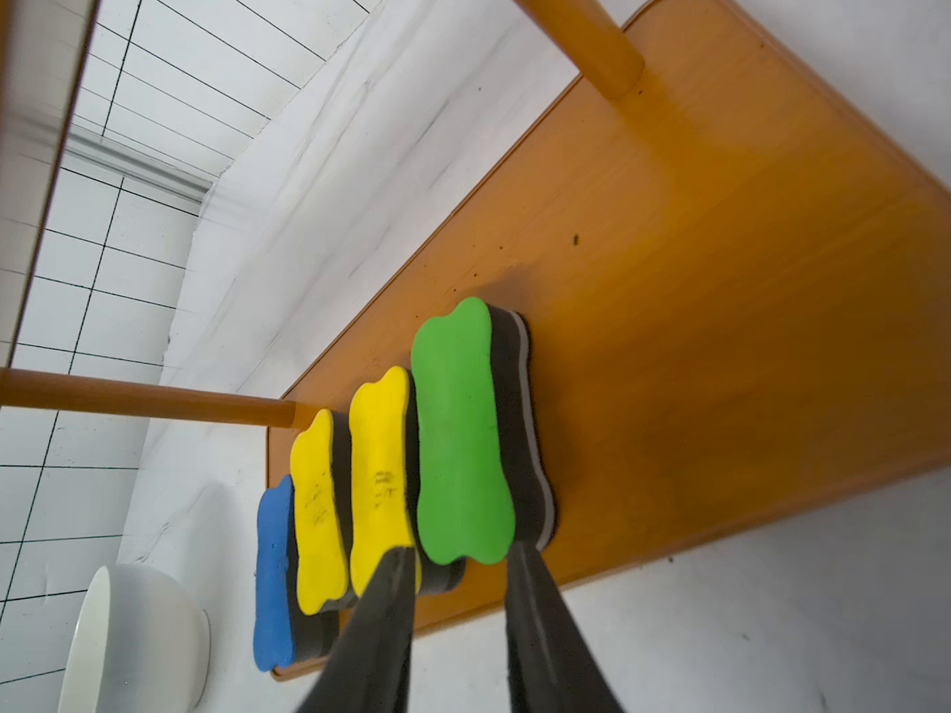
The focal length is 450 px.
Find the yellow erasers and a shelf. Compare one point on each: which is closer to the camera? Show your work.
Yellow erasers: at (382, 468), depth ~ 16.1 cm
Shelf: at (773, 257), depth ~ 10.6 cm
Compare the depths: 10.6 < 16.1
Closer to the camera: shelf
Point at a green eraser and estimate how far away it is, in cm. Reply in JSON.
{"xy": [464, 432], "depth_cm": 13.6}
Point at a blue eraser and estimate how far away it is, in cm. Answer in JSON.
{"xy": [272, 573], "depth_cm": 20.1}
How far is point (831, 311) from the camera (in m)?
0.095
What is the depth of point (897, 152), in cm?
9.6
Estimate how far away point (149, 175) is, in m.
0.671
